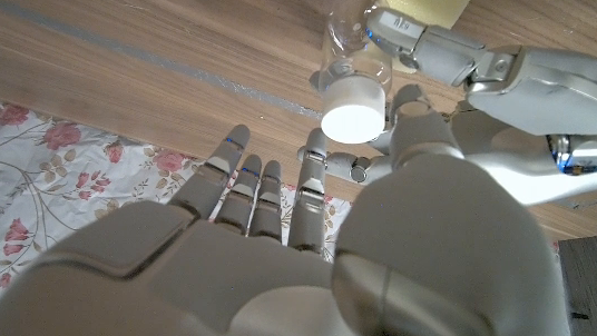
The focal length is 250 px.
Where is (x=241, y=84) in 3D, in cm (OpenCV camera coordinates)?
(-8.1, -10.9, 35.2)

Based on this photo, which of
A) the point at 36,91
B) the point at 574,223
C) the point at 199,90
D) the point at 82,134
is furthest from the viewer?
the point at 574,223

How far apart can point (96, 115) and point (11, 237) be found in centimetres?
24.2

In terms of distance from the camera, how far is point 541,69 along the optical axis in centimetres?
12.4

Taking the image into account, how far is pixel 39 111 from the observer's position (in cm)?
48.3

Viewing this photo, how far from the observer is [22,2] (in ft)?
0.941

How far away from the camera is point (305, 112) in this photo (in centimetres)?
38.5

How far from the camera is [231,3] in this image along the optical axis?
0.259 meters

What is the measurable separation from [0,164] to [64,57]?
273 mm

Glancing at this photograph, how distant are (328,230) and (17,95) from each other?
2.201 feet

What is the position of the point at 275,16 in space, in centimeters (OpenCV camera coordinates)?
(-2.4, -14.5, 26.4)

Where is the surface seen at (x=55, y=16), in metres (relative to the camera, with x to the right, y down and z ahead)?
(-0.290, -0.167, 0.296)

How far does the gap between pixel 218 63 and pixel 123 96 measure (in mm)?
206

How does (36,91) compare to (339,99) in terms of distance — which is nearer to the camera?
(339,99)

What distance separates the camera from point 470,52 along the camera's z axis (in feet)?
0.444

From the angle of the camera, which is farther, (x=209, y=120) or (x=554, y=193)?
(x=209, y=120)

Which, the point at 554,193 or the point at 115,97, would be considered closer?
the point at 554,193

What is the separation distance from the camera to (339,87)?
6.43 inches

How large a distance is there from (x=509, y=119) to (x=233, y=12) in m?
0.257

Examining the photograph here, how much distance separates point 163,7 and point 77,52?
0.174 meters

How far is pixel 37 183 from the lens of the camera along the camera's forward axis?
0.452 meters

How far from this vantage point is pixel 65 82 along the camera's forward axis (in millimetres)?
399

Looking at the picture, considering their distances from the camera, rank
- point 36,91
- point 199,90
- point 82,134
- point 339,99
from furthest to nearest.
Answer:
point 82,134 → point 36,91 → point 199,90 → point 339,99
